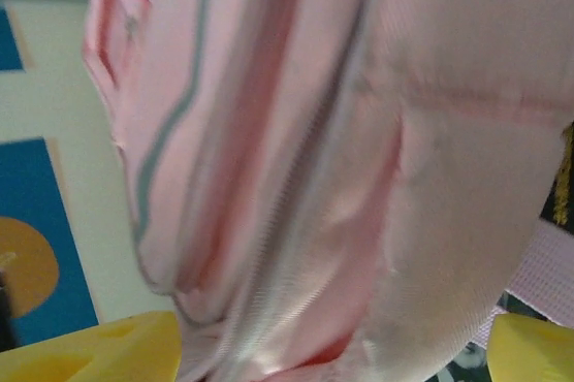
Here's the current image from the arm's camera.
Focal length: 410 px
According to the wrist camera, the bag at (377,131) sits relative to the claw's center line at 4 cm up.
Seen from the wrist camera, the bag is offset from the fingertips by 1 cm right.
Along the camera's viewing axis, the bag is 9 cm out.
